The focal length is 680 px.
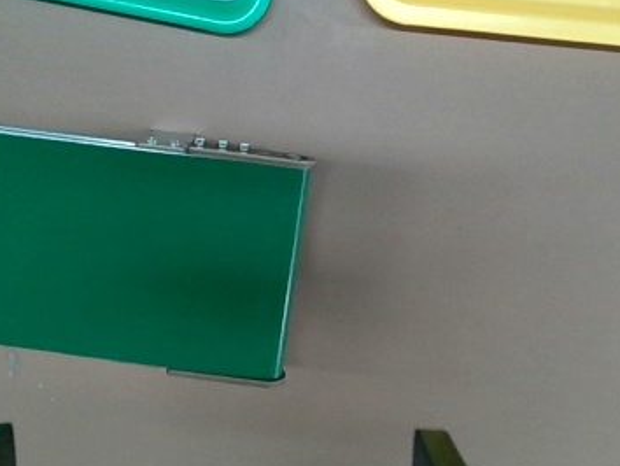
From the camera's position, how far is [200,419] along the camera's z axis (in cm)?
55.8

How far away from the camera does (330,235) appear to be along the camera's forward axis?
1.689ft

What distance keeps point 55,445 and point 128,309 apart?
19.0cm

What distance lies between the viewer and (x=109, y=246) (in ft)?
1.44

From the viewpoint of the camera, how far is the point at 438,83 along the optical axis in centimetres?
48.5

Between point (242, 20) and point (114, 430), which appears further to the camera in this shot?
point (114, 430)

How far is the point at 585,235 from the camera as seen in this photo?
52.2cm

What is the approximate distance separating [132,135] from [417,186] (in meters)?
0.21

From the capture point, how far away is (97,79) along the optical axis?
47.6 centimetres

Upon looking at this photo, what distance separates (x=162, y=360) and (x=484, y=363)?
25.4 centimetres

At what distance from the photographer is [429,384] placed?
554 mm

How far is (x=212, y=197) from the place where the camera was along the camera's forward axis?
0.43 meters

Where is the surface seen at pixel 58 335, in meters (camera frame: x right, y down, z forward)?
(-0.172, 0.070, 0.455)

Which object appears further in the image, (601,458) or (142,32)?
(601,458)

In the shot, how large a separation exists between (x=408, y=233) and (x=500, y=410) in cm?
16.9

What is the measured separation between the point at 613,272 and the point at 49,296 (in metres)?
0.41

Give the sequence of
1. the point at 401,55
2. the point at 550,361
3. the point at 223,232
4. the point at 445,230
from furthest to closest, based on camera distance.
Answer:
the point at 550,361 > the point at 445,230 > the point at 401,55 > the point at 223,232

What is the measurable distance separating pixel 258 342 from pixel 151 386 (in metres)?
0.13

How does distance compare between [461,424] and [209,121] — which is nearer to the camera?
[209,121]

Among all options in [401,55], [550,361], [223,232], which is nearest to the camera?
[223,232]

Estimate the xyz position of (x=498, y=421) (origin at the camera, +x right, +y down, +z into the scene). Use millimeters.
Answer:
(151, 151, 565)

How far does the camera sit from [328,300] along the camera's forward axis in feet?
1.74

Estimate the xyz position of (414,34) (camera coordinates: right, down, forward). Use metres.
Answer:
(0.073, -0.140, 0.474)
